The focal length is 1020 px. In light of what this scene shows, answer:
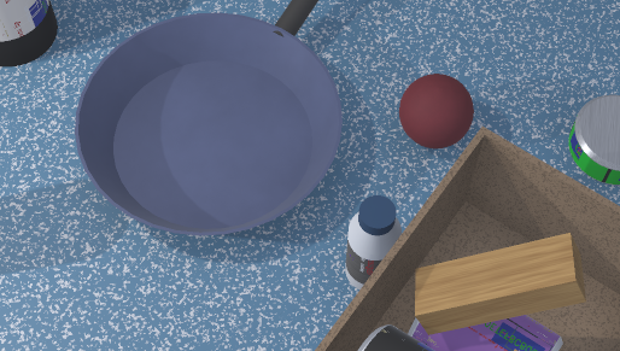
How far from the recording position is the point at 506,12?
41.56 inches

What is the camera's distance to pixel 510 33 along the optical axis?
1.042 m

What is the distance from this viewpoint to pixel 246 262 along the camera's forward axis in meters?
0.913

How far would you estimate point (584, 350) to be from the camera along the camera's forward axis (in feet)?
2.850

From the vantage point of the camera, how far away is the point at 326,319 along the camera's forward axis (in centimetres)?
88.7

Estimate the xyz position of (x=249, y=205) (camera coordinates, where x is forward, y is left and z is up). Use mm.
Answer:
(937, 55, -28)

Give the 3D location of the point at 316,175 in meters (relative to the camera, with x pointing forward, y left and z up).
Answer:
(0.917, -0.006, 0.000)

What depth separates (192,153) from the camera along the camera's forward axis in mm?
964

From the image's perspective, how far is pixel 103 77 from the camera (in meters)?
0.966

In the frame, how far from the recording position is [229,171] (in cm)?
95.5

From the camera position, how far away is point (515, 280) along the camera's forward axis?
751 mm
